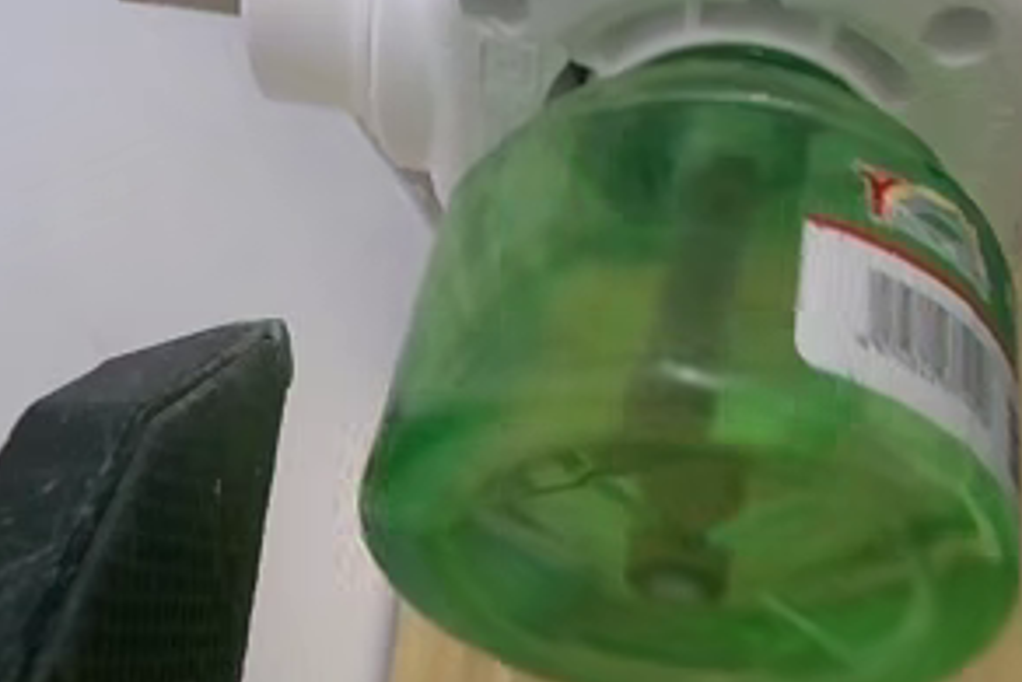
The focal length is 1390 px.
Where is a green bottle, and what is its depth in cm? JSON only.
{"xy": [803, 438], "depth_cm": 8.2}
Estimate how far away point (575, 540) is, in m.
0.094
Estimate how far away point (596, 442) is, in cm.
8.5
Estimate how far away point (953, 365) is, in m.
0.087
